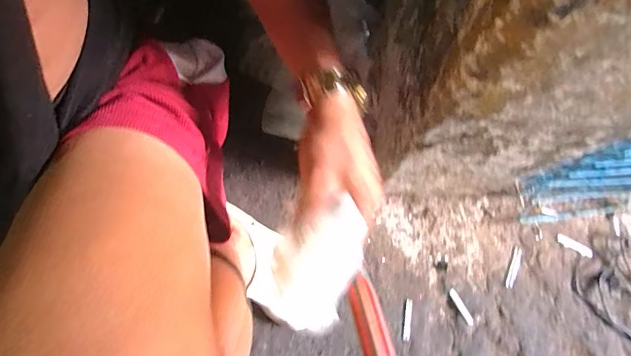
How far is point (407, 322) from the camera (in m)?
0.652
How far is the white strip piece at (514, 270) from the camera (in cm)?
66.6
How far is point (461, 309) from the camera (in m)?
0.646
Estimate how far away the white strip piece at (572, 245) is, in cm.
67.4
